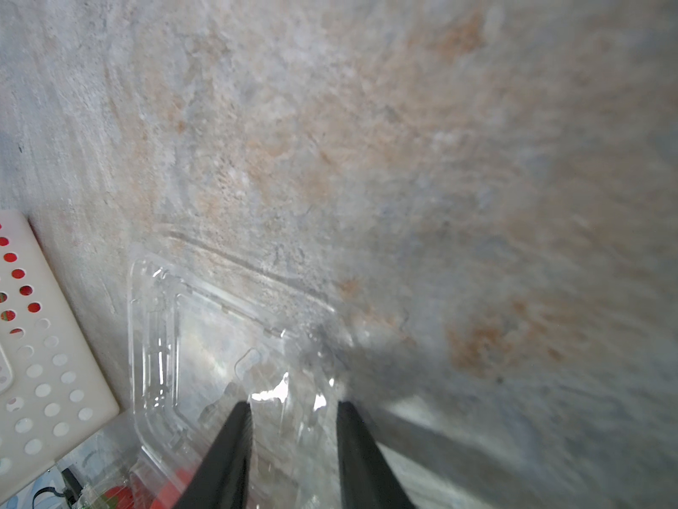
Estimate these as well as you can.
What's the z-distance of the white perforated basket near x=42, y=397 from the camera? Round it.
roughly 18 centimeters
Determine whether point x=135, y=252 is located at a distance greater than 7 centimeters from the camera.
yes
What's the distance to the empty container near x=174, y=344 from the camera position? Round it.
roughly 15 centimeters
Given point x=362, y=48 and point x=221, y=234, return the one closer to the camera.
point x=362, y=48
distance from the empty container near x=174, y=344 to the white perforated basket near x=42, y=397? Round it.
roughly 14 centimeters
depth from camera for point x=289, y=115
Round it.
roughly 8 centimeters
